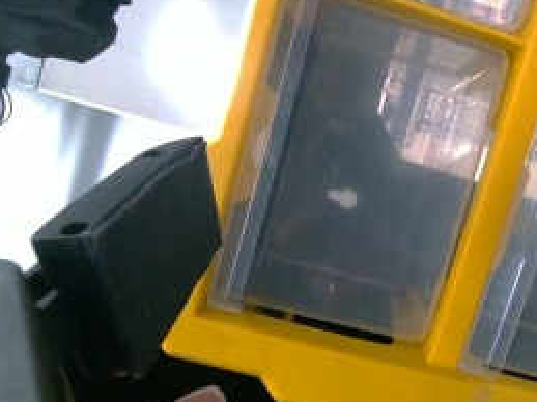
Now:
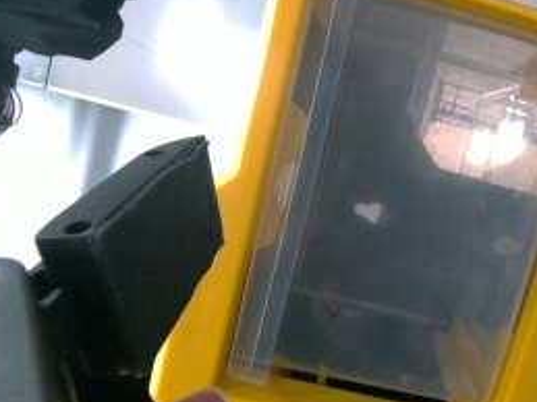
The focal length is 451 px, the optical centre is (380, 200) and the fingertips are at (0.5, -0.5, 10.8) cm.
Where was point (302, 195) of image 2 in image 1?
[271, 159]
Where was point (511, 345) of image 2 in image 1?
[443, 290]
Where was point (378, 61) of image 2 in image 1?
[335, 55]
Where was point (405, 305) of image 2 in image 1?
[367, 272]
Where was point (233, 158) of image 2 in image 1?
[216, 128]
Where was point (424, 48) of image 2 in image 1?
[373, 46]
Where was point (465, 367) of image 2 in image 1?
[411, 316]
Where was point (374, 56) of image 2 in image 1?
[332, 52]
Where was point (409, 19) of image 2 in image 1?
[360, 22]
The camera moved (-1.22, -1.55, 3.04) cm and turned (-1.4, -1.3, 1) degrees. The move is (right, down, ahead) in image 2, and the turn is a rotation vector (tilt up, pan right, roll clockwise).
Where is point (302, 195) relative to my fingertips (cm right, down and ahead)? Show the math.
Same point in image 1: (271, 159)
Lens distortion: small
Corrected for the turn = (271, 159) rotated by (1.4, 1.3, -1) degrees = (281, 150)
Disparity in y = 150 − 195 = -45 px
Pixels from centre = 150 − 200 = -50 px
Depth = (focal length × move down − pixels from centre × move ahead) ÷ disparity = (451 × (-1.55) − (-50) × 3.04) ÷ (-45) = (-699.05 − (-152)) ÷ (-45) = -547.05 ÷ (-45) = 12.2 cm
Right of the camera = (x − centre x) × depth ÷ focal length = (302 − 380) × 12.2 ÷ 451 = -2.1 cm
Down from the camera = (y − centre y) × depth ÷ focal length = (195 − 200) × 12.2 ÷ 451 = -0.1 cm
Offset = (right, down, depth) − fingertips = (-2.1, -0.1, 12.2) − (0.5, -0.5, 10.8) = (-2.6, 0.4, 1.4) cm
Between the fingers? maybe
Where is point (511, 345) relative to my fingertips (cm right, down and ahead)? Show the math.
Same point in image 1: (443, 290)
Lens distortion: small
Corrected for the turn = (443, 290) rotated by (1.4, 1.3, -1) degrees = (455, 278)
Disparity in y = 278 − 345 = -67 px
Pixels from centre = 278 − 200 = 78 px
Depth = (focal length × move down − pixels from centre × move ahead) ÷ disparity = (451 × (-1.55) − 78 × 3.04) ÷ (-67) = (-699.05 − 237.12) ÷ (-67) = -936.17 ÷ (-67) = 14.0 cm
Right of the camera = (x − centre x) × depth ÷ focal length = (511 − 380) × 14.0 ÷ 451 = 4.1 cm
Down from the camera = (y − centre y) × depth ÷ focal length = (345 − 200) × 14.0 ÷ 451 = 4.5 cm
Offset = (right, down, depth) − fingertips = (4.1, 4.5, 14.0) − (0.5, -0.5, 10.8) = (3.6, 5.0, 3.2) cm
Between the fingers? no
